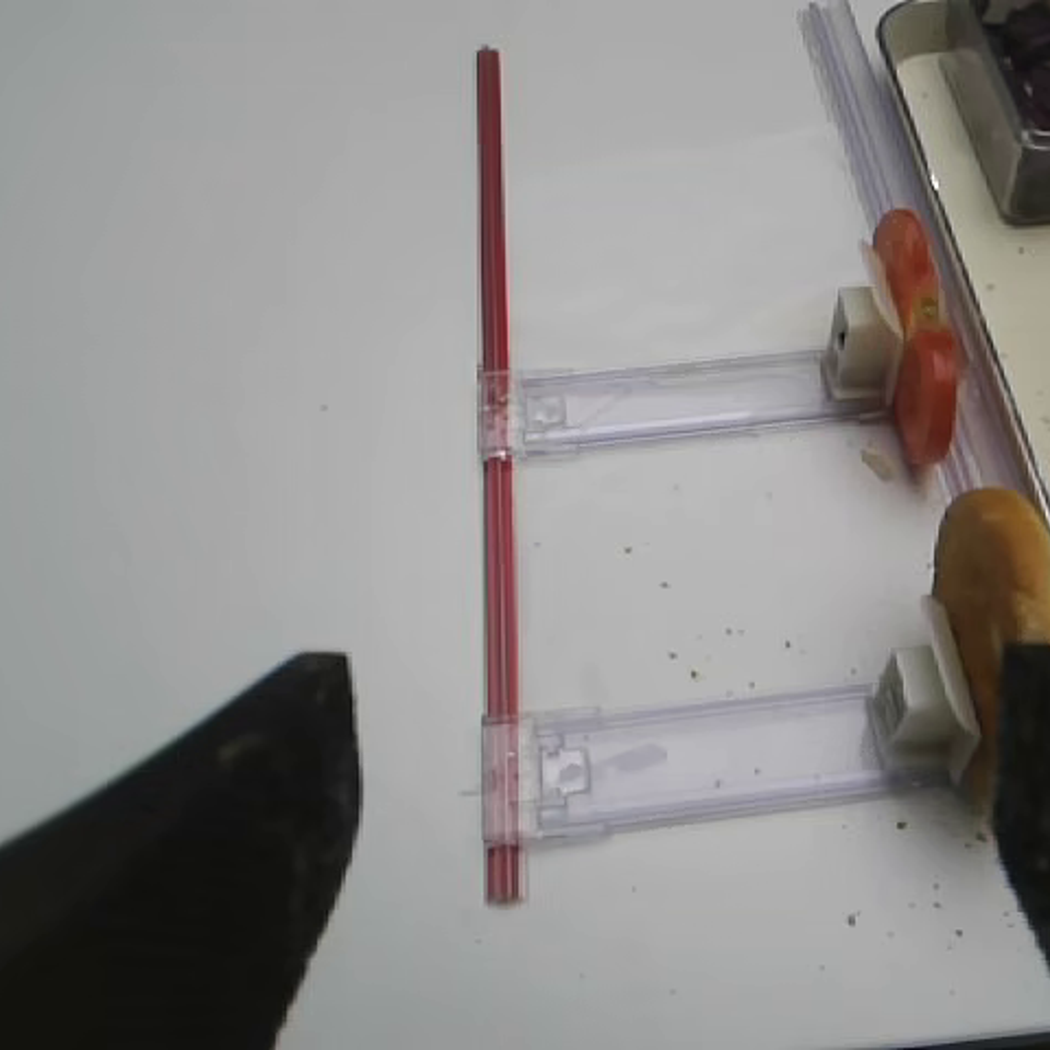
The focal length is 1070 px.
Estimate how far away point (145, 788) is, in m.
0.087
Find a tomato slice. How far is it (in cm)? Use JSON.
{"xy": [926, 381], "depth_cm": 34.8}
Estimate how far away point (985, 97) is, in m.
0.461
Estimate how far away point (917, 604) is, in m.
0.359
